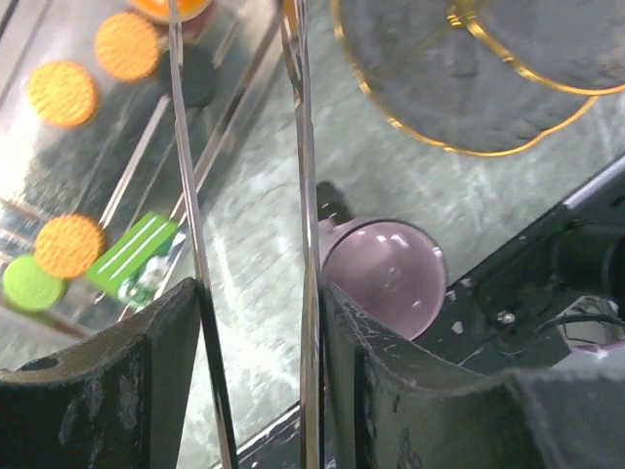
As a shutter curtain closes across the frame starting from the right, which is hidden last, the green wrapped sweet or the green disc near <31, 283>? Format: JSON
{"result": "the green disc"}
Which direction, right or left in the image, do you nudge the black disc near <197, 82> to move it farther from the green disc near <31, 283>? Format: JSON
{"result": "right"}
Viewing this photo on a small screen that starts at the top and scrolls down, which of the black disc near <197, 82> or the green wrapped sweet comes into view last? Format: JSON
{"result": "the green wrapped sweet"}
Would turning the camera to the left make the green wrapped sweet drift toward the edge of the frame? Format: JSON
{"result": "no"}
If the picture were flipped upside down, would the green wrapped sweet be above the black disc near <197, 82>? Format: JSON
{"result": "yes"}
